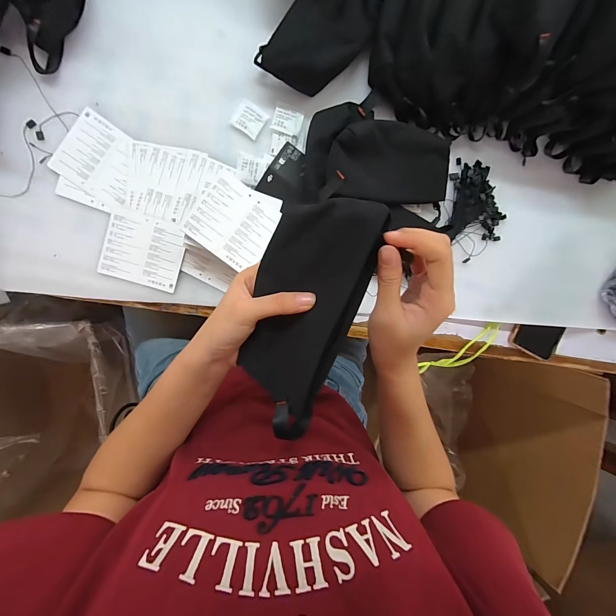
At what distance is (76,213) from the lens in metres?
0.39

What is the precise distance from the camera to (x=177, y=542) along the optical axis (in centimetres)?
20.0

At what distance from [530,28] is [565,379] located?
81.9cm

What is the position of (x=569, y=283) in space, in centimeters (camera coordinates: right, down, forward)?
(41.4, -3.9, 46.9)

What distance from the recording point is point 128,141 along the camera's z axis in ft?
1.27

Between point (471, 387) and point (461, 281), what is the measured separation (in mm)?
786

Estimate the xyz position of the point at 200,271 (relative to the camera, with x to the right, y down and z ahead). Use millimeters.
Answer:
(-149, -50, 410)

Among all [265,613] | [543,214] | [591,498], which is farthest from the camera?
[591,498]

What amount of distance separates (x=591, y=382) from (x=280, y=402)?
0.88 meters

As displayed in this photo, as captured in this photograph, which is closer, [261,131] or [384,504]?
[384,504]

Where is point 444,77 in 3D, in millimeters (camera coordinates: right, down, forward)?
(173, -293, 376)

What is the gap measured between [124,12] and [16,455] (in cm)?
95.6

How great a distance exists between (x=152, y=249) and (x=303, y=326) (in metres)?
0.27

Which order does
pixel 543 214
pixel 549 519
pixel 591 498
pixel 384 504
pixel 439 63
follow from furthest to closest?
pixel 549 519, pixel 591 498, pixel 543 214, pixel 439 63, pixel 384 504

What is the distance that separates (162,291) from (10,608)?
1.001 ft

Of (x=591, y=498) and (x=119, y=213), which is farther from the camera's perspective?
(x=591, y=498)

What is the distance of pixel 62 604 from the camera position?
0.591 feet

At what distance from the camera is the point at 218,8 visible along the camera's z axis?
1.277 feet

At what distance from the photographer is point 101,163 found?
0.39m

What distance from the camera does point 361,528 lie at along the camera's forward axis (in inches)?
8.64

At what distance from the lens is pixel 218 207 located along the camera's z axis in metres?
0.36

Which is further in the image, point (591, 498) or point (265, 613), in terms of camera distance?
point (591, 498)

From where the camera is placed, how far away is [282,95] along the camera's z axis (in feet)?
1.34
